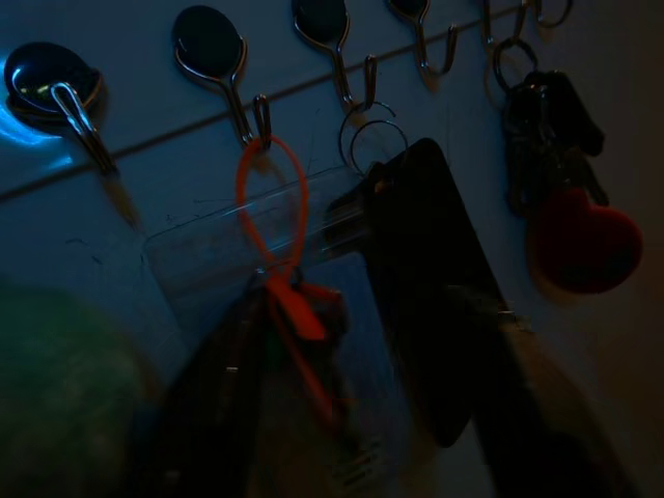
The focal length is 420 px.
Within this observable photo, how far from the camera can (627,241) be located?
176 millimetres

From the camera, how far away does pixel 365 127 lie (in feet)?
0.505

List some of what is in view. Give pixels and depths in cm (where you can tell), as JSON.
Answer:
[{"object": "orange loop strap", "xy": [272, 212], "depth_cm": 13.6}, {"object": "clear plastic card holder", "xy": [223, 255]}]

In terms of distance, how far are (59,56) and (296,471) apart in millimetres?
127

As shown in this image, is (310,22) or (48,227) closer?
(48,227)

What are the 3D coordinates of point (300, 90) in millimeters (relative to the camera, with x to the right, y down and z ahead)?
(-11, -54, 139)

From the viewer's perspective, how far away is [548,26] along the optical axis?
200 millimetres

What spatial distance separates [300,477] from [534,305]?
0.484 ft

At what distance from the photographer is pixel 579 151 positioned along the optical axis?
18.5 cm

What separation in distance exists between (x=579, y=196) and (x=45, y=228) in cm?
19.8

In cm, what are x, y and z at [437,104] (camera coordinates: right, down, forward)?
(4.3, -6.0, 17.1)

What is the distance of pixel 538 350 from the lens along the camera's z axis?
78 mm

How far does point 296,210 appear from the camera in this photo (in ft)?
0.459

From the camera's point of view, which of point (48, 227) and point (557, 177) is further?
point (557, 177)

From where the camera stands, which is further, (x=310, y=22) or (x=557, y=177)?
(x=557, y=177)

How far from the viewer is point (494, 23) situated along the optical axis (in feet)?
0.605

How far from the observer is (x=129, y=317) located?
0.116 meters

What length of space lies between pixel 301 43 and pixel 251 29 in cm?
1.7
